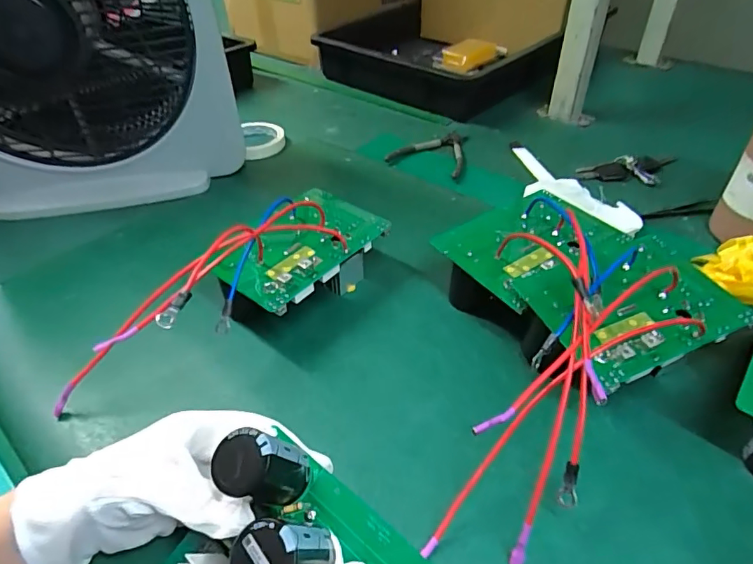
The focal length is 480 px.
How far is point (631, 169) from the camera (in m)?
0.64
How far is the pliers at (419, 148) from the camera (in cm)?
70.5
